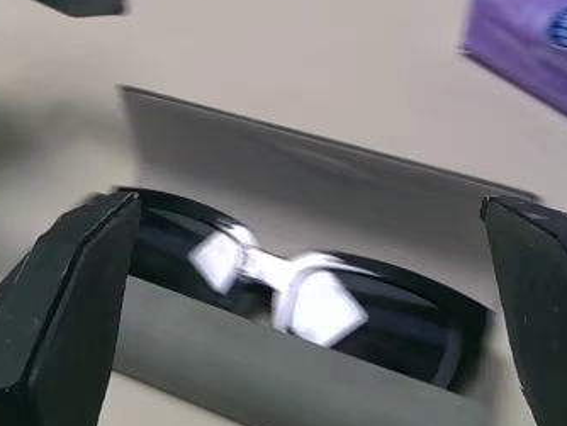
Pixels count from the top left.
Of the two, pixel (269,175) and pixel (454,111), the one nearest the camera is pixel (269,175).
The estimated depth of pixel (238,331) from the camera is 20 cm.
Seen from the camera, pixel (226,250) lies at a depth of 23 cm.
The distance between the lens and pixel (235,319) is 21 cm.
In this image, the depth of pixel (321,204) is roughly 26 cm.
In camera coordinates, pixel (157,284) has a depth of 22 cm.
